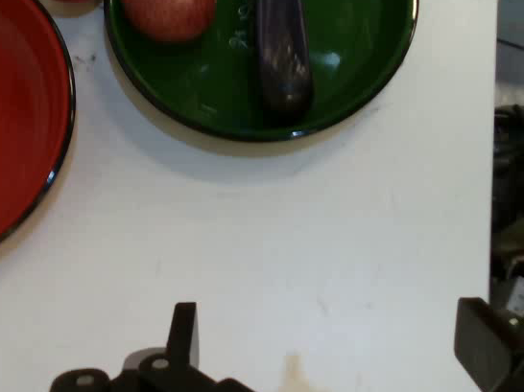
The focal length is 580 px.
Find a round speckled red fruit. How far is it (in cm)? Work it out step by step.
Pixel: (166, 13)
Opposite edges: (126, 14), (214, 14)
Size in pixels = 214 − 126 = 88 px
Physical size ≈ 6.3 cm
Distance = focal length × physical size ÷ size in pixels = 580 × 6.3 ÷ 88 = 41.5 cm
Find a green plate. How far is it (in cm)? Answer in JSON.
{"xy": [202, 82], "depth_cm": 44.1}
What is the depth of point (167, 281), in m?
0.407
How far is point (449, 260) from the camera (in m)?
0.407
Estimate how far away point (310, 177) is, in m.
0.423
